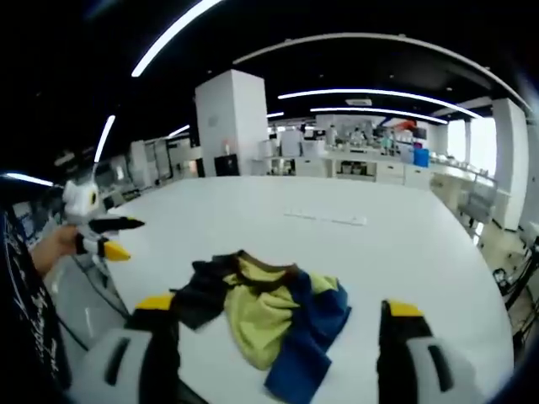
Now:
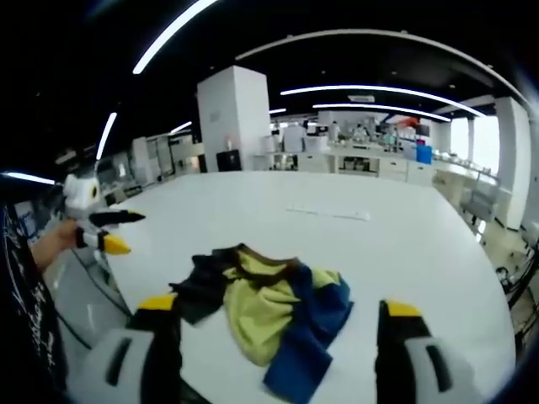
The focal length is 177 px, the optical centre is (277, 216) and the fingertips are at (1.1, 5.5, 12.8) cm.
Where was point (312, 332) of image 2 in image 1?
[311, 336]
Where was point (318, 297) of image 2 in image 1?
[317, 302]
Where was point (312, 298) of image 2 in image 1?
[311, 303]
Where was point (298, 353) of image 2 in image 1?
[298, 356]
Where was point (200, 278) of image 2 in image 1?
[200, 283]
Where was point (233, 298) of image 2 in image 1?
[234, 303]
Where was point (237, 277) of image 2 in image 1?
[237, 283]
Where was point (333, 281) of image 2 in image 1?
[332, 287]
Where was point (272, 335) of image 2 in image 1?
[273, 339]
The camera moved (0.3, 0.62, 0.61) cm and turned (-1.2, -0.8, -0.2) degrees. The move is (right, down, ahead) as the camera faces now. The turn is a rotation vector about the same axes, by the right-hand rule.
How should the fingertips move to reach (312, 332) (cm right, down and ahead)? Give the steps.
In image 1: (311, 336)
Lens distortion: too large to triangulate
Depth by eye ~ 20.2 cm
Right of the camera ~ 4.8 cm
Down from the camera ~ 15.8 cm
Offset = (right, down, depth) - fingertips = (4.8, 15.8, 20.2) - (1.1, 5.5, 12.8) = (3.7, 10.3, 7.4) cm
Between the fingers? no
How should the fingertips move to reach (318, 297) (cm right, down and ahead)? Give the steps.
In image 1: (317, 302)
Lens distortion: small
Corrected for the turn = (317, 302) rotated by (1.2, 0.8, 0.2) degrees = (319, 298)
Shift in x = 319 - 318 = 1 px, too small to triangulate
Depth by eye ~ 25.3 cm
Right of the camera ~ 6.5 cm
Down from the camera ~ 12.8 cm
Offset = (right, down, depth) - fingertips = (6.5, 12.8, 25.3) - (1.1, 5.5, 12.8) = (5.4, 7.3, 12.5) cm
Between the fingers? no
